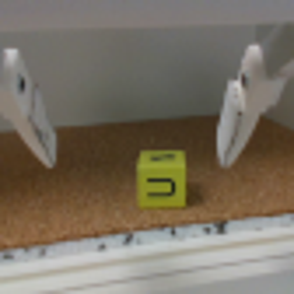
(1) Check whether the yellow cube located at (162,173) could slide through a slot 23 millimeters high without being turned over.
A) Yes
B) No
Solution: B
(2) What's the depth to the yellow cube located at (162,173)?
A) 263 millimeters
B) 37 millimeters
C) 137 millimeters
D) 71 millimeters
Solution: A
